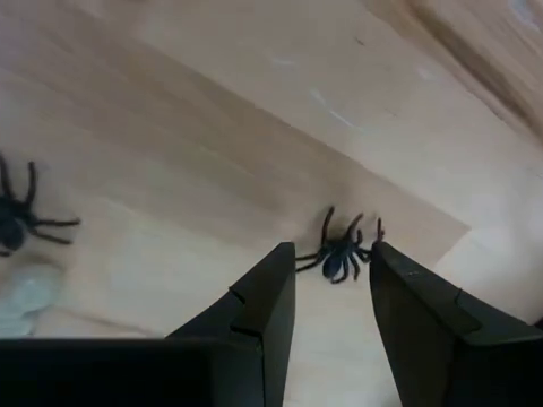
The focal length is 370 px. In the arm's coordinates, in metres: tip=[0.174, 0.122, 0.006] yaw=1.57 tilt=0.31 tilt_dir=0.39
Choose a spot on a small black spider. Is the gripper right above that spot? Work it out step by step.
Small black spider: pixel (342, 259)
Spot straight below the gripper: (335, 235)
Error right in the picture ≈ 0.003 m
Error up in the picture ≈ -0.011 m
Picture right, in the arm's axes = (cos(yaw), sin(yaw)) = (cos(1.57), sin(1.57)) = (0.001, 1.000)
Picture up, in the arm's axes = (-sin(yaw), cos(yaw)) = (-1.000, 0.001)
Move = error right · picture right + error up · picture up = 0.003 · (0.001, 1.000) + (-0.011) · (-1.000, 0.001) = (0.011, 0.003) m
Goal = tip + move = (0.174, 0.122) + (0.011, 0.003) = (0.185, 0.125) m
Distance to move = √(0.011² + 0.003²) = 0.011 m
Lined up (within 0.02 m)? 0.011 < 0.02, so yes
